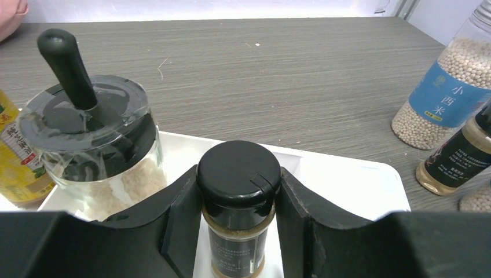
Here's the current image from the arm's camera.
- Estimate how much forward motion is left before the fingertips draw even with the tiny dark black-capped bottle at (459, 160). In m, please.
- Roughly 0.047m
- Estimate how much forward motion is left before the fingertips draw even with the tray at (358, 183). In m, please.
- Roughly 0.039m
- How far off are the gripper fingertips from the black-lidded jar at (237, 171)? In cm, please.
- Roughly 3.2cm
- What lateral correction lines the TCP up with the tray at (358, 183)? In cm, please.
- 11.3cm to the right
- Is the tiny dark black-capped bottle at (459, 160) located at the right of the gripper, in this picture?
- Yes
